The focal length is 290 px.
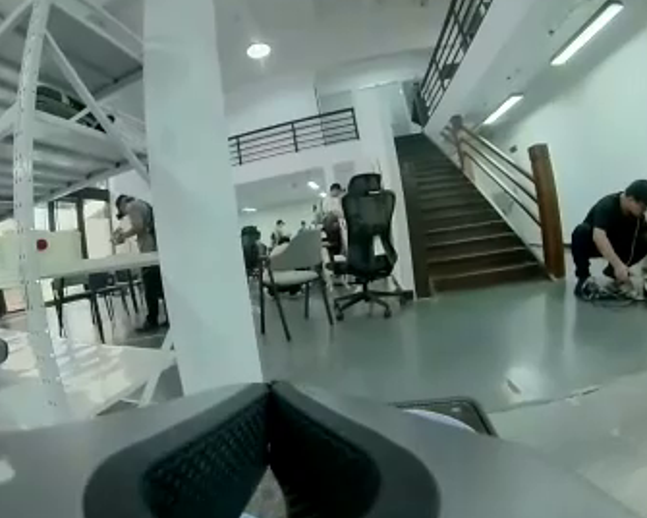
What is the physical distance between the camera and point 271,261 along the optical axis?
1.998m

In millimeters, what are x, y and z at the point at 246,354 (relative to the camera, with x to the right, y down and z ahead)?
(-286, 369, 1061)

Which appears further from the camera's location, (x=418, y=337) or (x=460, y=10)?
(x=460, y=10)

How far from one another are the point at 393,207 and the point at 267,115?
5.674 meters

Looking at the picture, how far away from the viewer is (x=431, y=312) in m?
2.312

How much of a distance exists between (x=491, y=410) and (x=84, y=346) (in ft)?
5.903

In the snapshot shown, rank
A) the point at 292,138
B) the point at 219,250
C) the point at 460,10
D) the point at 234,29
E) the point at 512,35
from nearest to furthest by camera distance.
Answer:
the point at 219,250 < the point at 512,35 < the point at 460,10 < the point at 234,29 < the point at 292,138

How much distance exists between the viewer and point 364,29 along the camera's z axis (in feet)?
18.323

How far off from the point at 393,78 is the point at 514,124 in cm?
346.9

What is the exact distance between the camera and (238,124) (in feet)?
22.224

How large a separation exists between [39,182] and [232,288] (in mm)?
1077

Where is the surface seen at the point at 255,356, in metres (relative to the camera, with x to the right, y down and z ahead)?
(-0.262, 0.394, 1.120)

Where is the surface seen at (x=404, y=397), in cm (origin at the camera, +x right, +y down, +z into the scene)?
(36.5, 60.1, 122.6)

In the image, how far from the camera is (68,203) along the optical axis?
204.47 inches

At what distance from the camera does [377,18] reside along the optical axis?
5.501 metres

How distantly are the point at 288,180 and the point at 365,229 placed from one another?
16.707ft

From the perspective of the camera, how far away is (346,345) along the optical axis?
1.892 m

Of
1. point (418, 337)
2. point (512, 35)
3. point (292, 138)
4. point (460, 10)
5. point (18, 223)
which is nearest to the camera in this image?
point (18, 223)

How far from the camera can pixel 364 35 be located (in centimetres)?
563.7

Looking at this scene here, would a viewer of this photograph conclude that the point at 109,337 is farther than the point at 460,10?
No

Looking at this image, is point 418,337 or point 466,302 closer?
point 418,337

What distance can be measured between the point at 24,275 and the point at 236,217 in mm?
760

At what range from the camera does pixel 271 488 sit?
38.0cm
